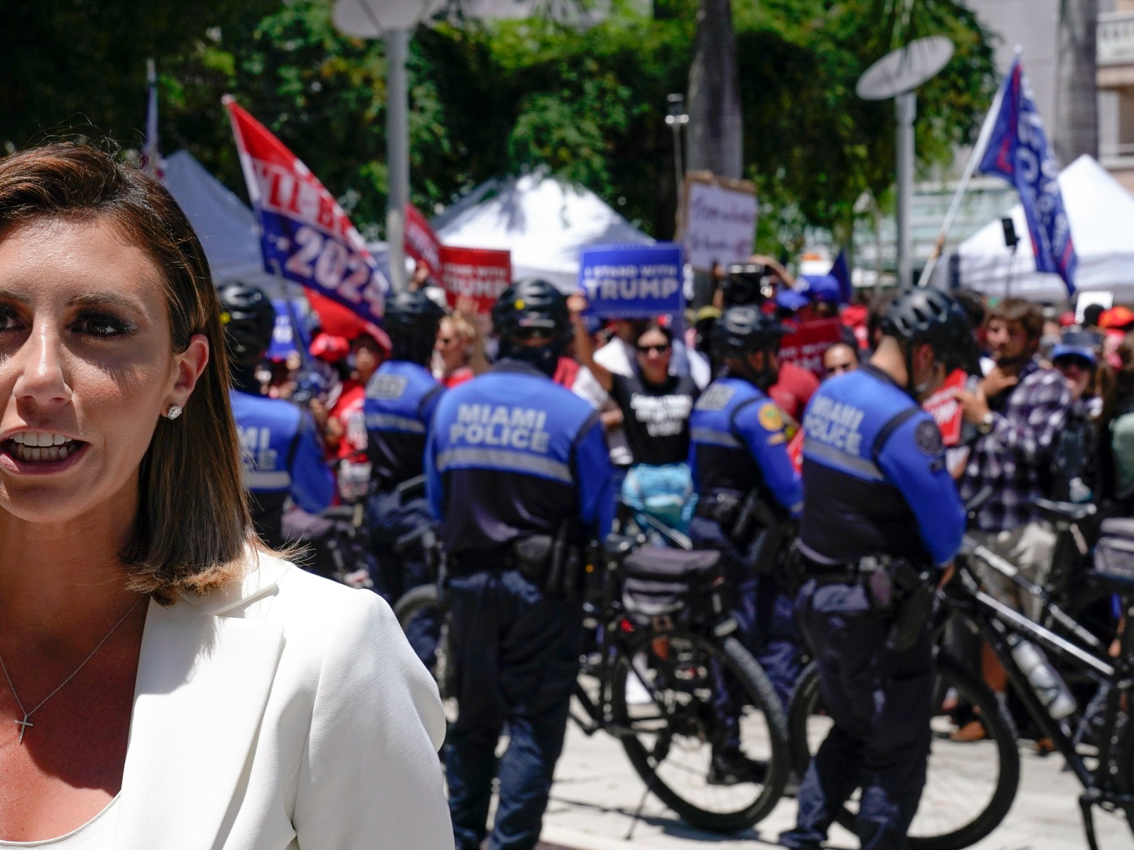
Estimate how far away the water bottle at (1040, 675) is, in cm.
637.1
